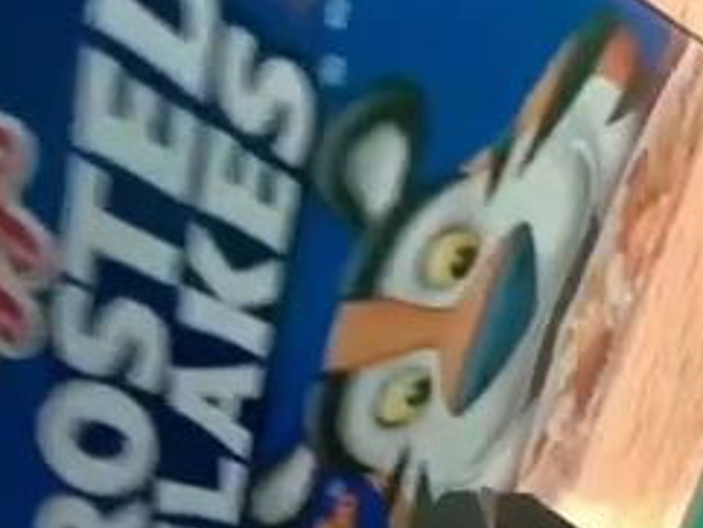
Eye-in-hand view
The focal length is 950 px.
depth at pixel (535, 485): 135 mm
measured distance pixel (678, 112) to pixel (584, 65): 26 mm
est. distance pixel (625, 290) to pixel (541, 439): 25 mm
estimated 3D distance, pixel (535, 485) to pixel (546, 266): 38 mm
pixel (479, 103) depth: 96 mm
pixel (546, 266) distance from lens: 116 mm
